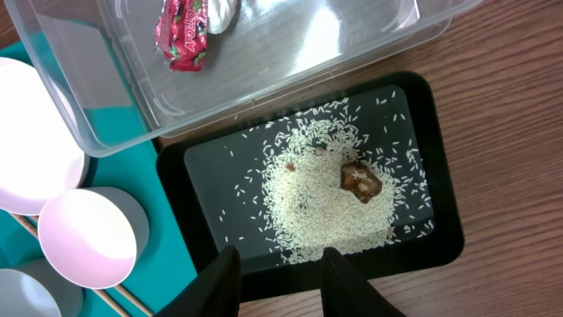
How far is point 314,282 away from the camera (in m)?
0.309

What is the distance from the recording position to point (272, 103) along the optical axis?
301 millimetres

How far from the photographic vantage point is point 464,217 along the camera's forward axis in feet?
0.977

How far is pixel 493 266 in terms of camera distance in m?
0.304

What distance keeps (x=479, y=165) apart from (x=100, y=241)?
445 millimetres

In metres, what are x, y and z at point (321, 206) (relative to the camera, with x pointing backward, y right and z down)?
(-0.313, 0.047, 0.054)

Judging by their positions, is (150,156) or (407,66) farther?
(150,156)

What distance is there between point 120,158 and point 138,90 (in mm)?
87

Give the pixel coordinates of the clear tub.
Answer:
[88, 105]

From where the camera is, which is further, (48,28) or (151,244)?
(151,244)

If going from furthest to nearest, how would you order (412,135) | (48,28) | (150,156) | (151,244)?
(151,244)
(150,156)
(412,135)
(48,28)

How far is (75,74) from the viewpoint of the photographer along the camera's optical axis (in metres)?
0.240

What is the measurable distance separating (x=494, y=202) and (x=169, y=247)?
37.0 cm

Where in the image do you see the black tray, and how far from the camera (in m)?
[440,230], 0.296 m

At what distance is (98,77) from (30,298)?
35.9 centimetres

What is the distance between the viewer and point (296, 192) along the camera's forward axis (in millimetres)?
315

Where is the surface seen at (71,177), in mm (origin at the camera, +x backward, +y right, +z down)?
(-349, -256, 25)

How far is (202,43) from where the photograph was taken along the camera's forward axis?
26.0 centimetres

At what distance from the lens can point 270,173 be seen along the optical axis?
0.315 metres
